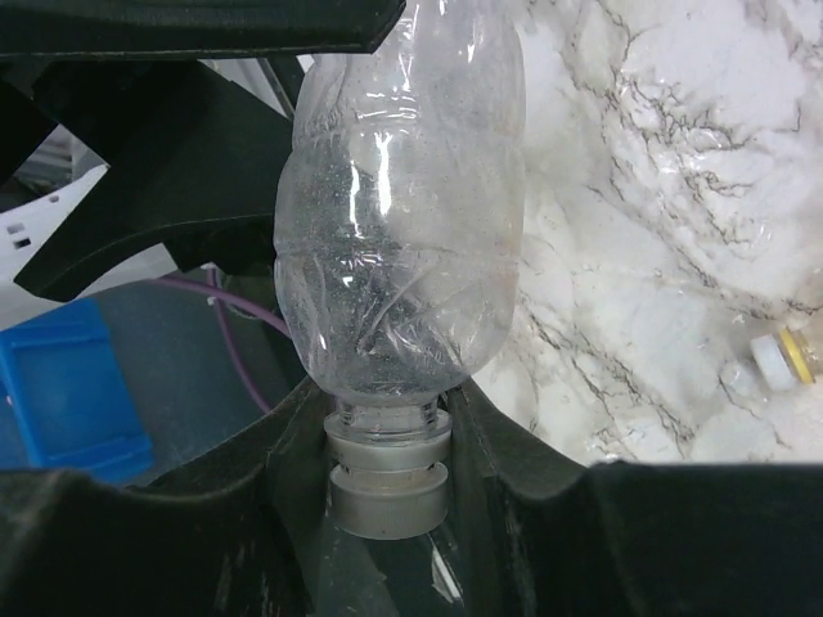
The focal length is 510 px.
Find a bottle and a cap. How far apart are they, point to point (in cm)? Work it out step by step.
Bottle: at (399, 219), depth ≈ 9.7 cm
Cap: at (773, 365), depth ≈ 25.7 cm
Offset across the image ≈ 19.3 cm
Depth offset = 25.7 − 9.7 = 16.0 cm
Total distance = √(offset across the image² + depth offset²) = √(19.3² + 16.0²) = 25.1 cm
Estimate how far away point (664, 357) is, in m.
0.315
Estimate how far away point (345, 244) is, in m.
0.098
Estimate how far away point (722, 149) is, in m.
0.295
